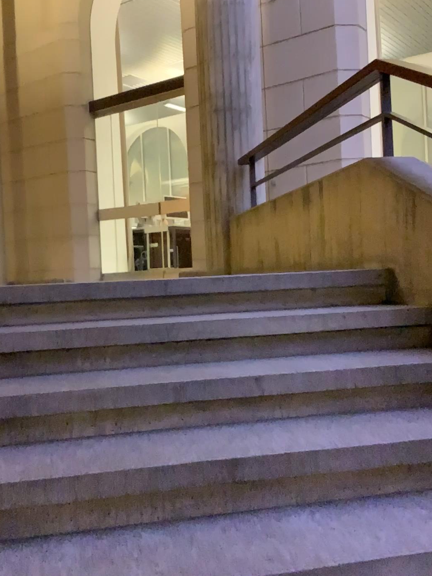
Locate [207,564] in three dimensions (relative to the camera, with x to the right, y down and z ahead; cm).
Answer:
(-2, 59, 143)

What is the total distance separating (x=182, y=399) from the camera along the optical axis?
2.05m

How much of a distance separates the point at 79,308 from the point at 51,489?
99 centimetres

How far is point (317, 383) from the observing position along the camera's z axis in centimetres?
212

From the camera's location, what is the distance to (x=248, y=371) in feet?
6.87

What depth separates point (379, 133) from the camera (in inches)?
122

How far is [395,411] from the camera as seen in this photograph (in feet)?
6.97

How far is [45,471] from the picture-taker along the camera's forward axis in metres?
1.64

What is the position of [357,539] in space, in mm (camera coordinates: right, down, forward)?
(320, 569, 1530)

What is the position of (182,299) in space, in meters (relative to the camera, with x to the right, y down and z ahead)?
(-0.13, 0.04, 2.67)

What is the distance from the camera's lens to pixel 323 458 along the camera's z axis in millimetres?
1807

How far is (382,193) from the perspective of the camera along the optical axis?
2901mm

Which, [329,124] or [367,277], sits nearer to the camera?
[367,277]

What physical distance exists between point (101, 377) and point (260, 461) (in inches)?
24.1

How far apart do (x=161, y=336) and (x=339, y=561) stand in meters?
1.11

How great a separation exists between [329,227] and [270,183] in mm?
1158

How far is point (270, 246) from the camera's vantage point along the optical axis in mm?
4416

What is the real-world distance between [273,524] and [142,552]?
0.33 meters

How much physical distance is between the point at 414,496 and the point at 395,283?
47.3 inches
